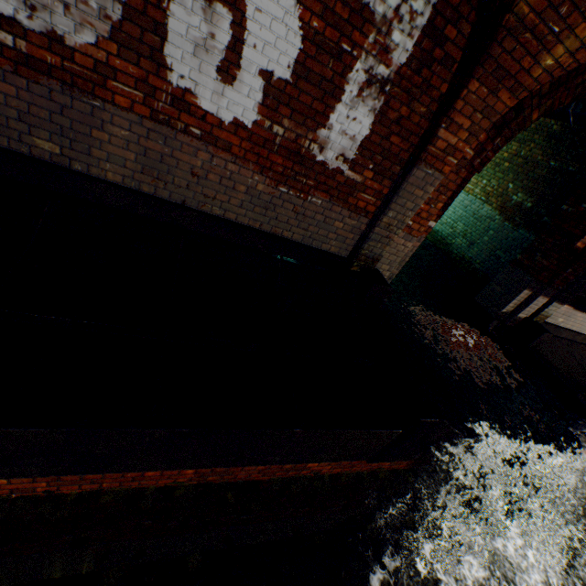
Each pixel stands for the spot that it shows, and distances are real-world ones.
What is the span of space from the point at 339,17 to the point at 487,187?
7.18m

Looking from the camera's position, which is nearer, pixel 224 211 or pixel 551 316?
pixel 224 211

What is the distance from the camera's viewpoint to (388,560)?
6551 mm

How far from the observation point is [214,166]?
127 inches

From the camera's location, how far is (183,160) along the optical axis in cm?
312

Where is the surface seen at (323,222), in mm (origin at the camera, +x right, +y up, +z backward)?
(415, 961, -3967)

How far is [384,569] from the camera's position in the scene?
21.0ft

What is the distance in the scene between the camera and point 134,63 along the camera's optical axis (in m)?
2.55

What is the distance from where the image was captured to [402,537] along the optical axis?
22.6ft

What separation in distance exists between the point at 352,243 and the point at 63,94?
351 centimetres

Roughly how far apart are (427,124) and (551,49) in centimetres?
114

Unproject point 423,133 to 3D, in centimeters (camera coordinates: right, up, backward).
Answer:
(155, 189, -347)

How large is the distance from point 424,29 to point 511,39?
0.78 meters

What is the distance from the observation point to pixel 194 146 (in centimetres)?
306

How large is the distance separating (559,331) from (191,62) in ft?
30.7

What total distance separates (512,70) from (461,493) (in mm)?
7867

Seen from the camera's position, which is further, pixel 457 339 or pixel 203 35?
pixel 457 339

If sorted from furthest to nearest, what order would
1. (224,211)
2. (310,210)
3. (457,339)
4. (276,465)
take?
(457,339), (310,210), (224,211), (276,465)

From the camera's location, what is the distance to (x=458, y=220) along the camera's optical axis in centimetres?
858

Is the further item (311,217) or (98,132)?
(311,217)

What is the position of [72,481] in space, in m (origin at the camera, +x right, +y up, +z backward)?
(-1.86, -1.59, -2.47)

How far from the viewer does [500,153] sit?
25.1 feet

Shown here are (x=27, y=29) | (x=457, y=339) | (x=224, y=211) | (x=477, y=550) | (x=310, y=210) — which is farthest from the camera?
(x=477, y=550)
